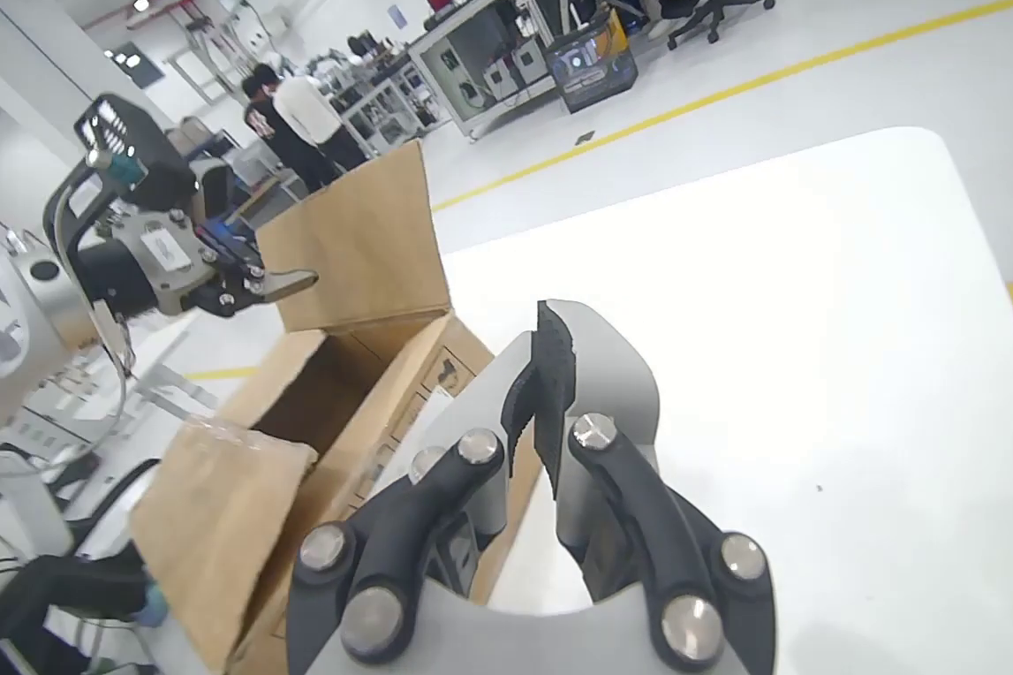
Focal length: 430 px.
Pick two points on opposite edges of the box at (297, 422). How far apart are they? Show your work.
True size ≈ 29.7 cm
Opposite edges: (177, 618), (429, 207)
Apparent size = √((429 − 177)² + (618 − 207)²) = 482 px
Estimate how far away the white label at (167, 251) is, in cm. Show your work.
True size ≈ 3.6 cm
Opposite edges: (152, 231), (181, 269)
Apparent size = √((181 − 152)² + (269 − 231)²) = 48 px
Depth = focal length × true size / apparent size = 430 × 3.6 / 48 = 32.2 cm
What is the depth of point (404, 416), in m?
0.272
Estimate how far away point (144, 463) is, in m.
1.947
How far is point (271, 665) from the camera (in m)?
0.208
